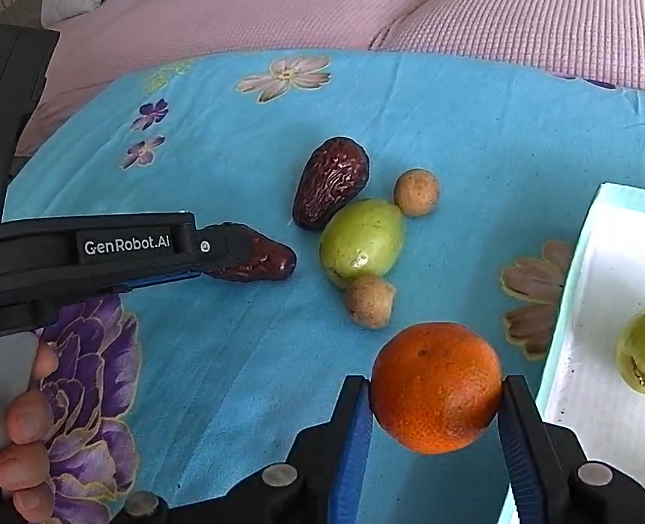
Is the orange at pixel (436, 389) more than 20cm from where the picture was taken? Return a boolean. false
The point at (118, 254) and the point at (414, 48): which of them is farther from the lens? Looks like the point at (414, 48).
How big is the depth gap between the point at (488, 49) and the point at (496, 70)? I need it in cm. 6cm behind.
